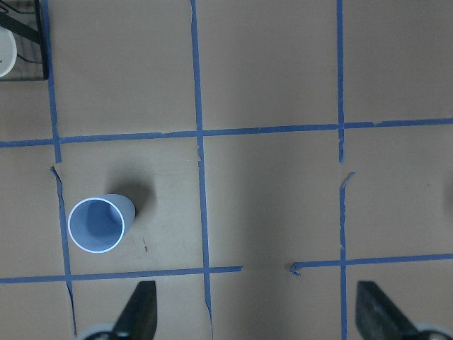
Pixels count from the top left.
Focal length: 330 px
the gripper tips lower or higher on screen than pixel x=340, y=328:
higher
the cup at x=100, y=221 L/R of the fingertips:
left
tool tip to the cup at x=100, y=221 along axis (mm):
380
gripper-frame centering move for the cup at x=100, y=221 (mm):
226 left, then 67 down
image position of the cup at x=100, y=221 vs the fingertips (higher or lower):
higher
